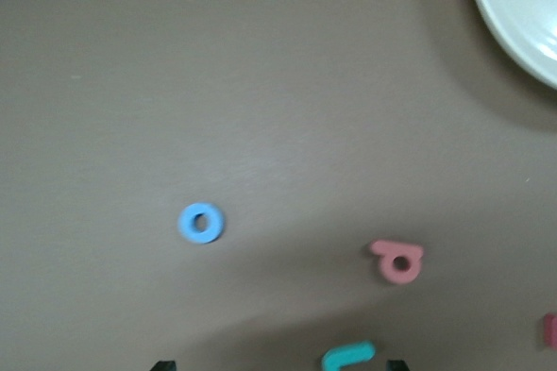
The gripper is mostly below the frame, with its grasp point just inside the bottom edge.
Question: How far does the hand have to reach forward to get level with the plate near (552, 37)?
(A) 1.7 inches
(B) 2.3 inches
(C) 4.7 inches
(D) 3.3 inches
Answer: (D) 3.3 inches

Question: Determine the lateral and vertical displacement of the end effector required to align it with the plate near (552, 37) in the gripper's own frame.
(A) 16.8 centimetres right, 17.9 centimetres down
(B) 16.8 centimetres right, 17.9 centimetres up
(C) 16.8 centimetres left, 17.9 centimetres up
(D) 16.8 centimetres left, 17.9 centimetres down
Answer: (B) 16.8 centimetres right, 17.9 centimetres up

